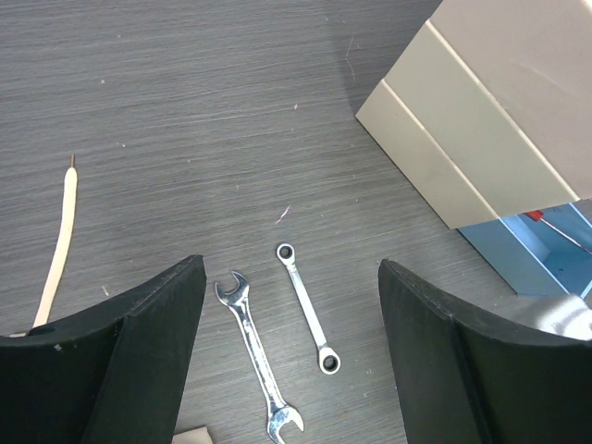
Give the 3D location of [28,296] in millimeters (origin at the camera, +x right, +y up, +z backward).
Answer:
(-245, -67, -328)

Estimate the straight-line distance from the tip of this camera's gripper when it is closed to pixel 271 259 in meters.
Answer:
0.23

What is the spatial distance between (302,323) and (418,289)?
0.27 meters

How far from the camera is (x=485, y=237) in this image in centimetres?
38.0

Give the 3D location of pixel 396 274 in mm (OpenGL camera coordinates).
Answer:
(34, -17, -125)

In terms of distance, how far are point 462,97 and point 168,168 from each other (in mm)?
276

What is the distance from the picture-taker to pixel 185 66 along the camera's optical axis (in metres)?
0.39

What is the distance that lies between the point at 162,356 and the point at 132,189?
0.967 ft

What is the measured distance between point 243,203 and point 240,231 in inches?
1.14

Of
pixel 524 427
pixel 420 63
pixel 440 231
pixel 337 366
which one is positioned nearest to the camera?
pixel 524 427

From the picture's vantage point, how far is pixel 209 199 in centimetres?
37.1

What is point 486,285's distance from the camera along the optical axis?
410mm

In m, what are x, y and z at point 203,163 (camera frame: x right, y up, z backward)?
(-0.095, 0.063, -0.375)

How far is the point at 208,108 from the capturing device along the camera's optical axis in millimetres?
385

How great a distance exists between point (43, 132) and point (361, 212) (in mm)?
331

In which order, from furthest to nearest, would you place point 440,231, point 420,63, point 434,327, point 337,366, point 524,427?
point 440,231 → point 337,366 → point 420,63 → point 434,327 → point 524,427

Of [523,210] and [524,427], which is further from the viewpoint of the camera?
[523,210]

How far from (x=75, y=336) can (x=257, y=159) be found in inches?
12.98

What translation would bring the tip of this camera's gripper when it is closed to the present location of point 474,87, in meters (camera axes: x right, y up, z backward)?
(0.131, 0.116, -0.111)

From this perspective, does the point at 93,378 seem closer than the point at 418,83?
Yes

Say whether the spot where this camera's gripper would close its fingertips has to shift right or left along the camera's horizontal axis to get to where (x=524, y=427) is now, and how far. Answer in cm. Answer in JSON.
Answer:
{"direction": "right", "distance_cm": 4.1}

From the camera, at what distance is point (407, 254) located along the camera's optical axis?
0.40 m

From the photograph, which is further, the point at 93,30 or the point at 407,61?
the point at 93,30

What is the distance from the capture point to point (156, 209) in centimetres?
36.0

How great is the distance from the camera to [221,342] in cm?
35.2

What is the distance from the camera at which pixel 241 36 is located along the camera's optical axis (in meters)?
0.40

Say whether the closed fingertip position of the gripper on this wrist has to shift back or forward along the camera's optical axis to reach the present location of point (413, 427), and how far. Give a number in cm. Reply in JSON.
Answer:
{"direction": "back", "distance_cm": 4.3}
